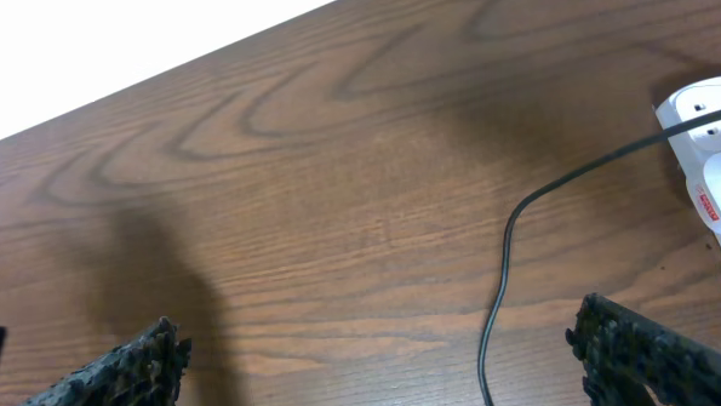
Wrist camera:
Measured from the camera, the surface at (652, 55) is 308 mm away.
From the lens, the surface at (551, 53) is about 333 mm away.
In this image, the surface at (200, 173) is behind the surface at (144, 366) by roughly 333 mm.
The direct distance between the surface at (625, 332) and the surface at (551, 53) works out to 320 mm.
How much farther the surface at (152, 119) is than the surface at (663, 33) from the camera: 144 mm.
